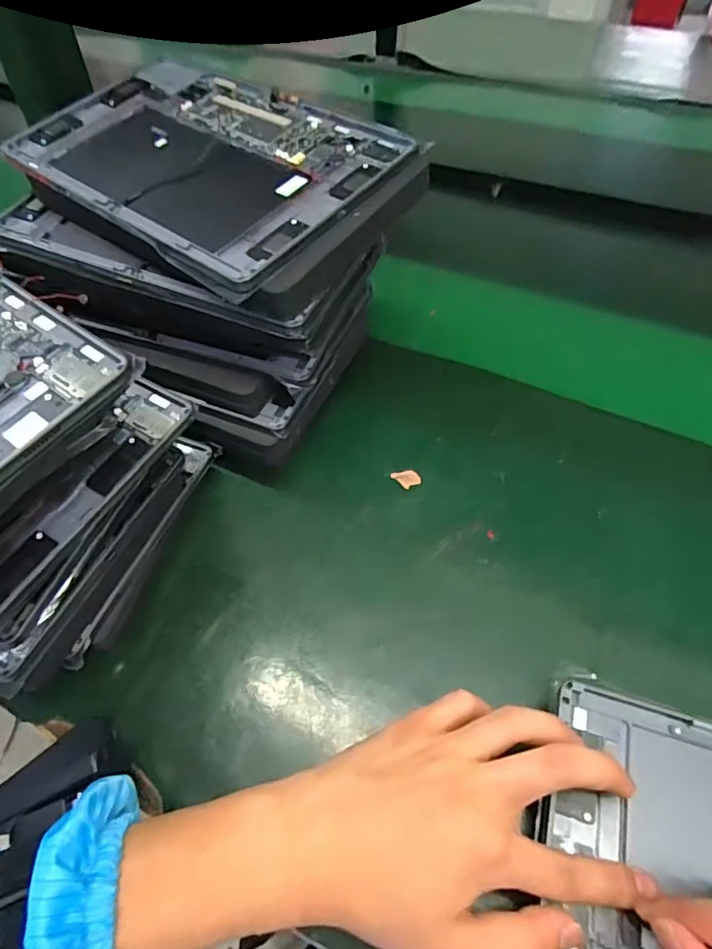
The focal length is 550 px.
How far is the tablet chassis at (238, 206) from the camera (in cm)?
37.5
